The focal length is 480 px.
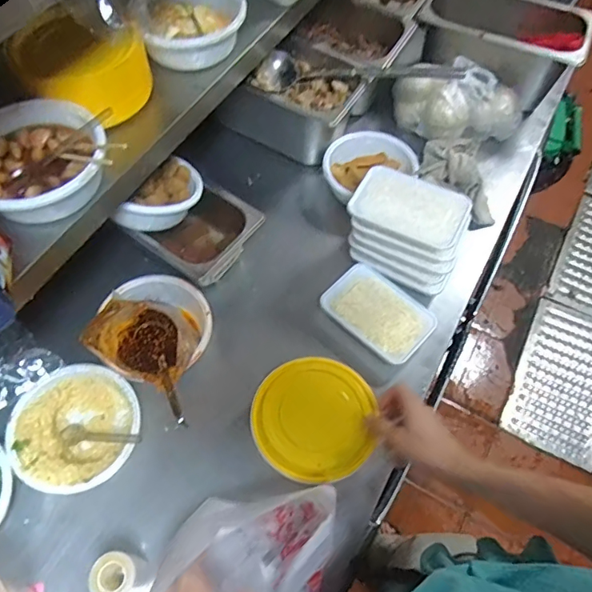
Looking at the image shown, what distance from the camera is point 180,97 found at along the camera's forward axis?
0.72 meters

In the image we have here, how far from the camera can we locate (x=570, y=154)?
1.47 metres

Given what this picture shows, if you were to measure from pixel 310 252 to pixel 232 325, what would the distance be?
191 millimetres

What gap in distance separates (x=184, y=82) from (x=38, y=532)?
2.126ft

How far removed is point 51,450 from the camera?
617 millimetres

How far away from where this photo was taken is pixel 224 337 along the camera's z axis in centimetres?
77.0

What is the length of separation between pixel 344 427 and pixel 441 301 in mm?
313

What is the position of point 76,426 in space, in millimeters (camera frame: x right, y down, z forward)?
(-309, 183, 656)

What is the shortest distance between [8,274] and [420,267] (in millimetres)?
562

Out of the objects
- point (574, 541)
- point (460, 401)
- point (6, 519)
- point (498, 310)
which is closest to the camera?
point (574, 541)

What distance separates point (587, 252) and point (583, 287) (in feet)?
0.54

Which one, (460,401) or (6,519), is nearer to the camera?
(6,519)

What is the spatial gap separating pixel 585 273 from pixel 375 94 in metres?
1.28

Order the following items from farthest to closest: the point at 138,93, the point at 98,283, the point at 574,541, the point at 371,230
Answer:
the point at 98,283
the point at 371,230
the point at 138,93
the point at 574,541

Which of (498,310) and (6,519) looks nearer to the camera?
(6,519)

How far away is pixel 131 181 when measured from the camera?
712mm

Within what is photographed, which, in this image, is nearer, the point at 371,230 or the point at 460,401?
the point at 371,230

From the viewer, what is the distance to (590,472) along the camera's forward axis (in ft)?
4.78

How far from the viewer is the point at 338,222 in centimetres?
96.4

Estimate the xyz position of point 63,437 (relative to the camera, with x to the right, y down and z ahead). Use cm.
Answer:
(-31.8, 19.4, 63.7)

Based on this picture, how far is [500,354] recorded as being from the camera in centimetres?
164.7

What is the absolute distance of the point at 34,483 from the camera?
58.0 centimetres

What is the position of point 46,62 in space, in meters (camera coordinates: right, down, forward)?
(-0.311, -0.289, 0.604)
